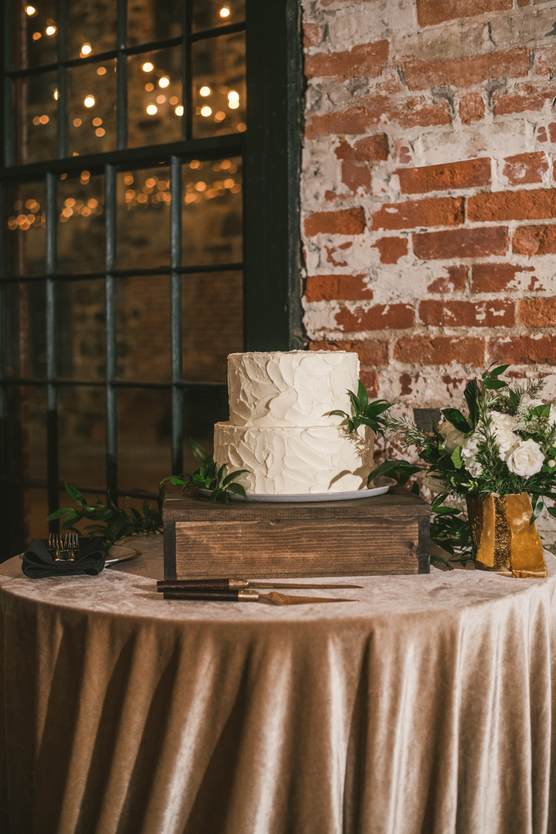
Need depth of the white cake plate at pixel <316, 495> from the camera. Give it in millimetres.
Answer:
1530mm.
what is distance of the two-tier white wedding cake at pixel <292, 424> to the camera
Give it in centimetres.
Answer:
156.3cm.
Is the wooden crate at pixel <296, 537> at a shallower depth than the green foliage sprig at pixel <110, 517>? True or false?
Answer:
True.
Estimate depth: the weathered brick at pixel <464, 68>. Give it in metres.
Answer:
1.853m.
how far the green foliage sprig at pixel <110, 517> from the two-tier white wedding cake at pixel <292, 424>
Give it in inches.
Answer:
20.3in.
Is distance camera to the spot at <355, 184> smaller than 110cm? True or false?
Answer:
False.
